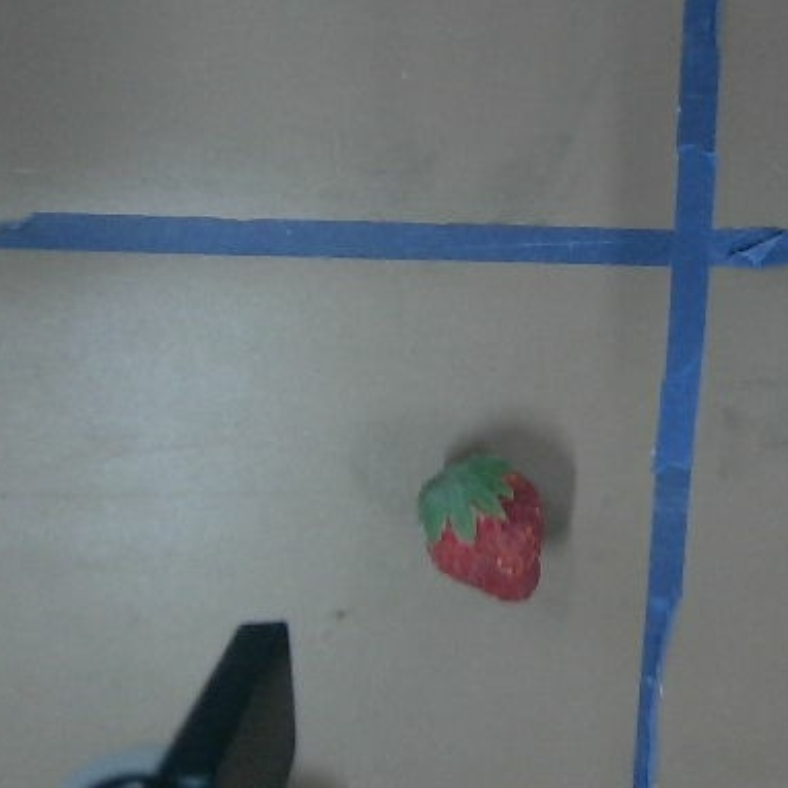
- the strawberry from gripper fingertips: 81 millimetres
